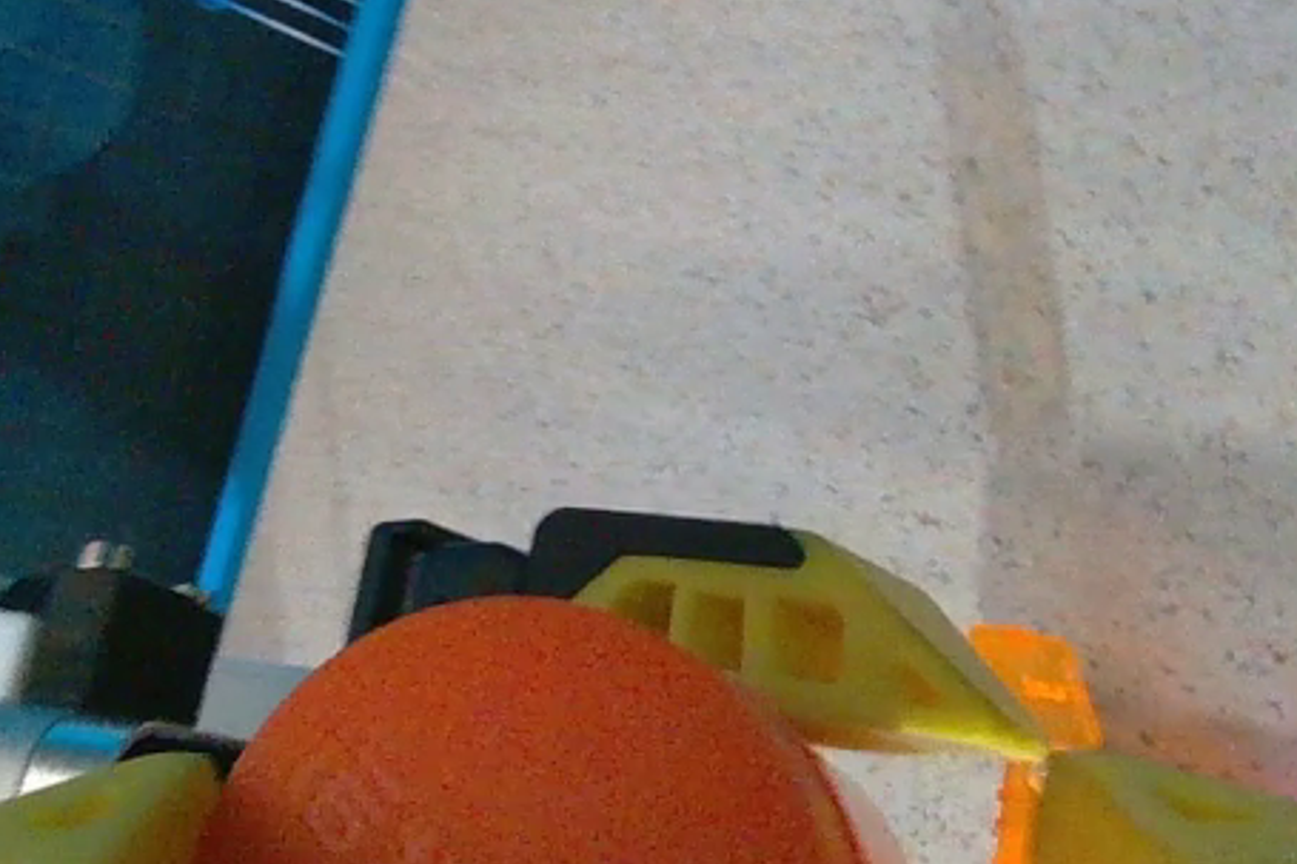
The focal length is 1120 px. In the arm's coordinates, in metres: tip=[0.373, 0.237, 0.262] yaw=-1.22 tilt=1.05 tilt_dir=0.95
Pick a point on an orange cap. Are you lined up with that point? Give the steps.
Orange cap: pixel (525, 842)
Where the gripper would land if lowered straight down: (630, 810)
Error right in the image: about 0.006 m, after correcting for the viewing angle (in raw pixels, the point is left of the landing spot)
Error up in the image: about -0.002 m
Image right, in the arm's axes = (cos(yaw), sin(yaw)) = (cos(-1.22), sin(-1.22)) = (0.344, -0.939)
Image up, in the arm's axes = (-sin(yaw), cos(yaw)) = (0.939, 0.344)
Move = error right * image right + error up * image up = 0.006 * (0.344, -0.939) + (-0.002) * (0.939, 0.344) = (0.000, -0.006) m
Goal = tip + move = (0.373, 0.237) + (0.000, -0.006) = (0.373, 0.231) m
Length of the move = sqrt(0.000^2 + (-0.006)^2) = 0.006 m
Lined up (within 0.02 m)? 0.006 < 0.02, so yes
